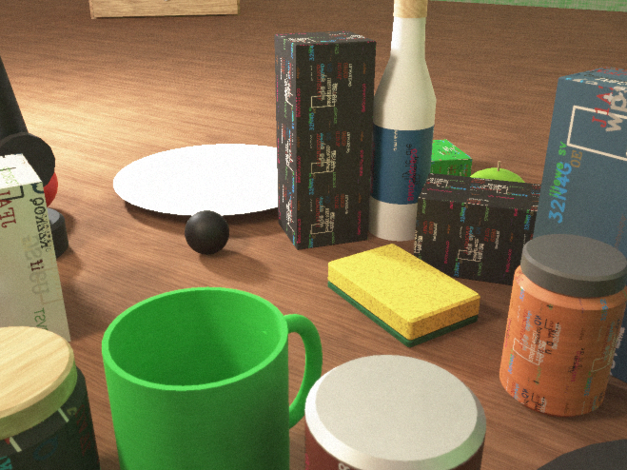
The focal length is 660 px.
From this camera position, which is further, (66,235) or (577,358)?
(66,235)

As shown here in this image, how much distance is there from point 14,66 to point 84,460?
140.1 cm

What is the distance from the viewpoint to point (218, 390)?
27.9 centimetres

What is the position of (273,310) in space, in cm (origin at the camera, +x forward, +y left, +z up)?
(33.4, 2.0, -3.8)

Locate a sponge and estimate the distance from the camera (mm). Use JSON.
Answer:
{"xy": [403, 294], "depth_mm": 519}

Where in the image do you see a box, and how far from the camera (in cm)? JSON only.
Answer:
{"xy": [323, 135], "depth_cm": 60.4}

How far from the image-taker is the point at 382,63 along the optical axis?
1545 mm

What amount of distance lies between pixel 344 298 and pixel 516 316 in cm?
17.2

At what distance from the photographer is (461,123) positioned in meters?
1.07

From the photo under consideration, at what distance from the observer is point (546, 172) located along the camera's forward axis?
1.522 ft

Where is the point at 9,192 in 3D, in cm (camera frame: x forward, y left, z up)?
(43.7, 20.3, 2.8)

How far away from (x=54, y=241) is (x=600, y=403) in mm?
480

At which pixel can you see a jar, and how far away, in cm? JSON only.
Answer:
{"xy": [563, 323], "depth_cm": 39.3}

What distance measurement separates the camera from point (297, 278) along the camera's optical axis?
59.4 centimetres

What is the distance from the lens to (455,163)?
814mm

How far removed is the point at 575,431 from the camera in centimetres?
41.5

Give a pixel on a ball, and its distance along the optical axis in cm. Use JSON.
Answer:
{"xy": [206, 232], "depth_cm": 61.0}

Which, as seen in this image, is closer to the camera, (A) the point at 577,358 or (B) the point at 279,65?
(A) the point at 577,358

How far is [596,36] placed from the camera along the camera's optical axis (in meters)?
1.94

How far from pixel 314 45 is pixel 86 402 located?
365mm
